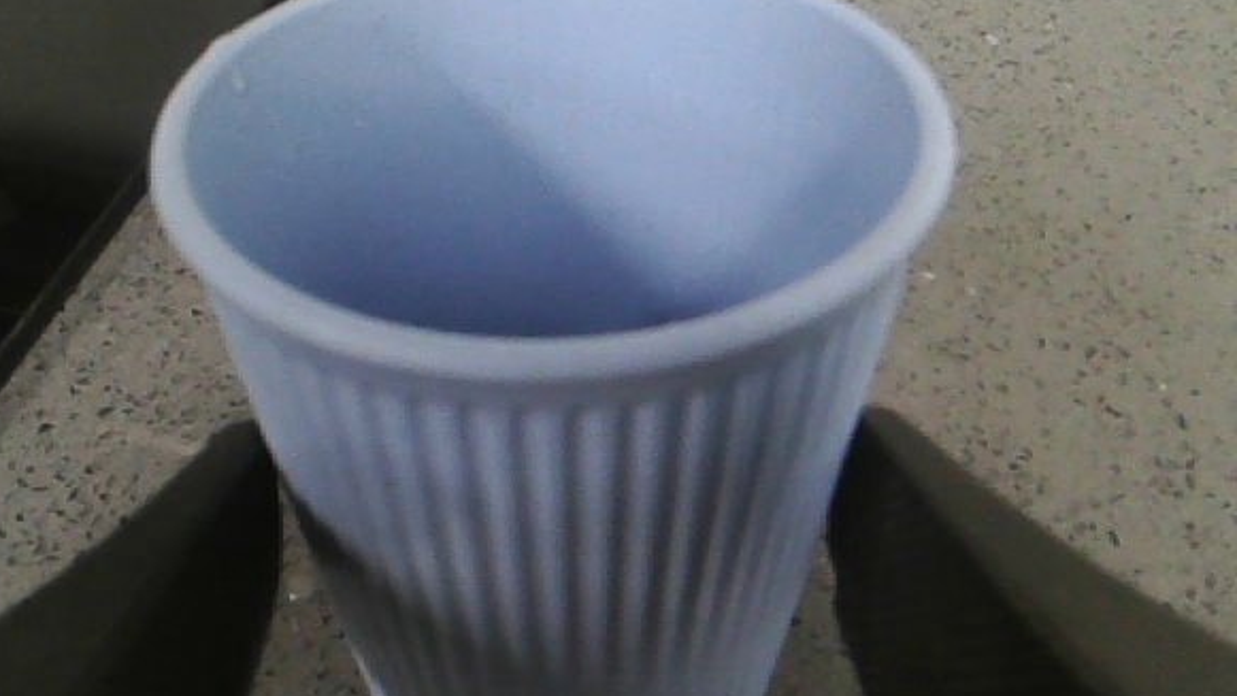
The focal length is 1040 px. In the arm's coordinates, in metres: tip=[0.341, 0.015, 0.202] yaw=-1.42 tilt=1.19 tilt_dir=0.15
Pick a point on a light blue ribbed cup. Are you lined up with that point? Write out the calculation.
Light blue ribbed cup: at (556, 299)
Going straight down, the gripper lands at: (570, 492)
Gap right in the image: about -0.002 m
Gap up in the image: about 0.056 m
Image right, in the arm's axes = (cos(yaw), sin(yaw)) = (cos(-1.42), sin(-1.42)) = (0.150, -0.989)
Image up, in the arm's axes = (-sin(yaw), cos(yaw)) = (0.989, 0.150)
Move = gap right * image right + gap up * image up = -0.002 * (0.150, -0.989) + 0.056 * (0.989, 0.150) = (0.055, 0.010) m
Goal = tip + move = (0.341, 0.015) + (0.055, 0.010) = (0.396, 0.025) m
Distance to move = sqrt(0.055^2 + 0.010^2) = 0.056 m
Lined up (within 0.02 m)? 0.056 >= 0.02, so no
